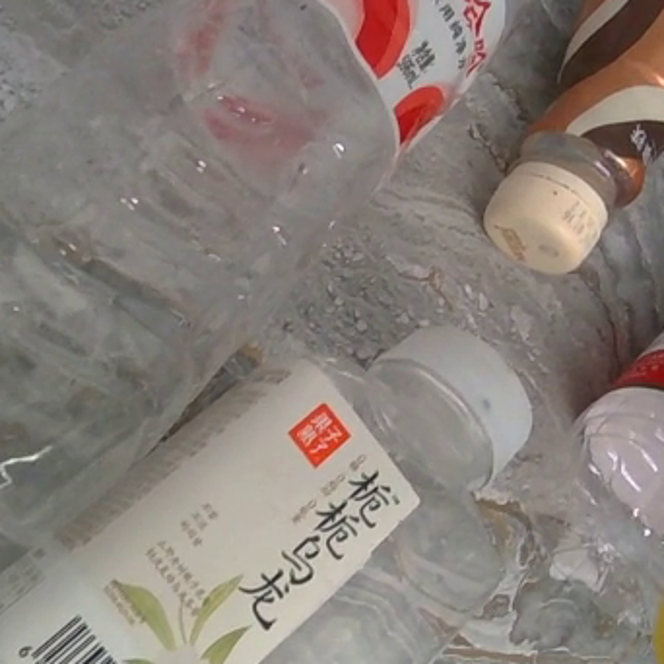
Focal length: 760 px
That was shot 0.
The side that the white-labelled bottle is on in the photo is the left.
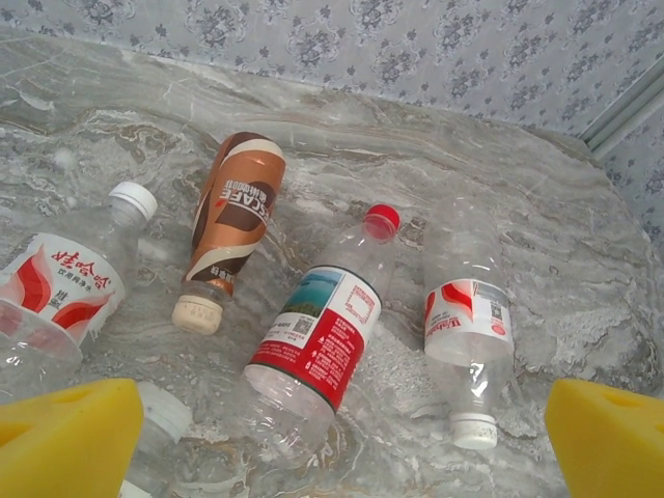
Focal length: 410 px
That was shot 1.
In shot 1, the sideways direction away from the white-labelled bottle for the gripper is left.
